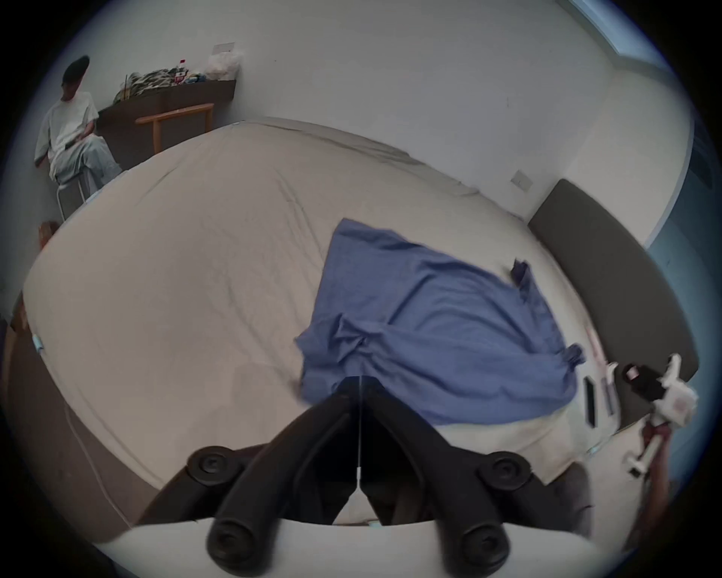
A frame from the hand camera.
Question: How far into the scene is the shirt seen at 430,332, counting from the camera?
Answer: 293 mm, roughly.

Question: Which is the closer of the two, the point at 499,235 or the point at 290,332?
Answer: The point at 290,332 is in front.

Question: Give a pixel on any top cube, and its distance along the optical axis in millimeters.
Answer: I don't see the top cube anywhere in the frame.

